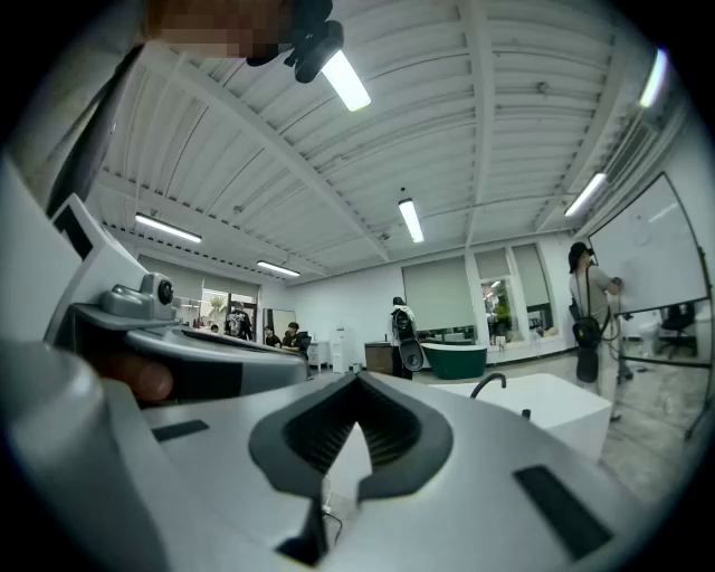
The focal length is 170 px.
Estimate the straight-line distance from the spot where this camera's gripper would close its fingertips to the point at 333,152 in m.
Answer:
2.114

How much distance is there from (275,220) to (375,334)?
3369 mm

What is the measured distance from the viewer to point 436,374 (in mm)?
2967

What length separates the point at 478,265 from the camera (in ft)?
11.395

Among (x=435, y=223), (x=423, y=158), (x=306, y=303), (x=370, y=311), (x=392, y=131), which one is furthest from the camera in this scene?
(x=306, y=303)

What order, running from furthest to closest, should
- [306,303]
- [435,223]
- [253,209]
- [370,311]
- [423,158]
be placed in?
[306,303], [370,311], [435,223], [253,209], [423,158]

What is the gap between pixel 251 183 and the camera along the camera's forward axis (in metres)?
1.772

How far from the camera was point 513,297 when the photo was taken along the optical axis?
3028 millimetres

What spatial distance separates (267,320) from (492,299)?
5.979 m

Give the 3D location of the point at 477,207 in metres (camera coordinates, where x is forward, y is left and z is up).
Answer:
(2.139, -1.815, 1.238)

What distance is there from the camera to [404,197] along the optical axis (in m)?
2.310

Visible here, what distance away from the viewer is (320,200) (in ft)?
7.473

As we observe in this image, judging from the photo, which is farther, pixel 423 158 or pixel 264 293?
pixel 264 293

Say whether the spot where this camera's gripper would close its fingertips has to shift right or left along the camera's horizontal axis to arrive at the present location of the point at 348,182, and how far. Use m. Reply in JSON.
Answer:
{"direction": "left", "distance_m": 0.134}

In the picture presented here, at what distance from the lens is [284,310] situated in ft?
16.868

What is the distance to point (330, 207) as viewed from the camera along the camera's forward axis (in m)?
2.442

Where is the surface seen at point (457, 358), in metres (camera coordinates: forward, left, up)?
(2.682, -1.778, -1.261)

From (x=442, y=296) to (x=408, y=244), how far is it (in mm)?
1484

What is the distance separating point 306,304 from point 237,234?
3.070 metres

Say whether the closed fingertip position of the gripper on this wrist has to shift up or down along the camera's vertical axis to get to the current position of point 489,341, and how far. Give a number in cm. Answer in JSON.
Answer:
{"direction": "down", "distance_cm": 111.6}

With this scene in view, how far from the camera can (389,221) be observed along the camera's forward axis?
115.27 inches

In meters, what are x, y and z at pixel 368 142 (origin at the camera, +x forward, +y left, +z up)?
(1.451, -0.097, 1.524)

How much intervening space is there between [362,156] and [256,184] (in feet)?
4.554

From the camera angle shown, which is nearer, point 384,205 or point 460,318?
point 384,205

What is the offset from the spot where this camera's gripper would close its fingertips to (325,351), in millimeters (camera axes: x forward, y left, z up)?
(4458, 925, -1729)

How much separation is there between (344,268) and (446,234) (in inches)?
107.49
